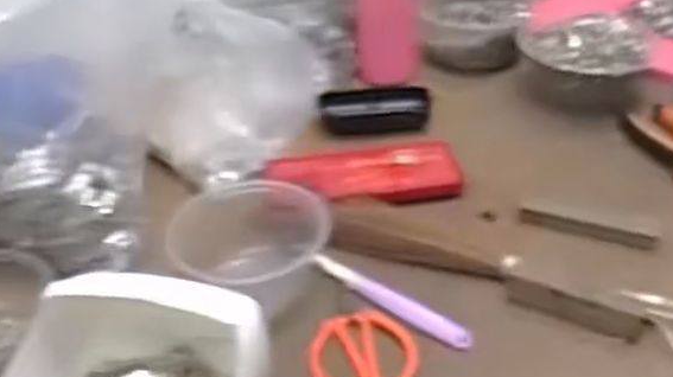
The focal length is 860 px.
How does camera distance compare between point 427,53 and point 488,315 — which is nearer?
point 488,315

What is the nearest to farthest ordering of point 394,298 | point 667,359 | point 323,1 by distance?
point 667,359, point 394,298, point 323,1

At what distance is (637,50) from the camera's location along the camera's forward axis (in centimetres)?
79.6

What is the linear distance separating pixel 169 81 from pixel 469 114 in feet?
0.937

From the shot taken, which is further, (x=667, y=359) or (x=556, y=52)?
(x=556, y=52)

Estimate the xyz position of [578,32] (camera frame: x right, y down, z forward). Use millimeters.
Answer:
(232, -149, 813)

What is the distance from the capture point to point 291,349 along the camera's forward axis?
598mm

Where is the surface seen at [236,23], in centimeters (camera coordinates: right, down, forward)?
(-9.3, -15.4, 80.2)

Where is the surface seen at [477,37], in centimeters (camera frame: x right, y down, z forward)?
(14.8, -15.8, 89.2)

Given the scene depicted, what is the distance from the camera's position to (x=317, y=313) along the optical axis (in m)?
0.625

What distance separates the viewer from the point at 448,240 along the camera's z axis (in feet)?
2.196

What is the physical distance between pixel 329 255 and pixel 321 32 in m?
0.296

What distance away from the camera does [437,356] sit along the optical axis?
581 mm

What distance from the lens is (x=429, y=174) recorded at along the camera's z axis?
728mm

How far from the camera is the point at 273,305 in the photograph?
641mm

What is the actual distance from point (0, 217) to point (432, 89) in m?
0.430

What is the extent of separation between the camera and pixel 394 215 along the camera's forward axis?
2.279ft

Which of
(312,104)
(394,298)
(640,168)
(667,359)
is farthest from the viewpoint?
(312,104)

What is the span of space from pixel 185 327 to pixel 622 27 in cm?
53.8

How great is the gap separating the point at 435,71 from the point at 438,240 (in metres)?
0.274

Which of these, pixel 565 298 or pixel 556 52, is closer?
pixel 565 298

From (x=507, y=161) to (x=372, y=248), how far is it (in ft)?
0.550

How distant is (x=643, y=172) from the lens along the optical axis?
73.4 cm
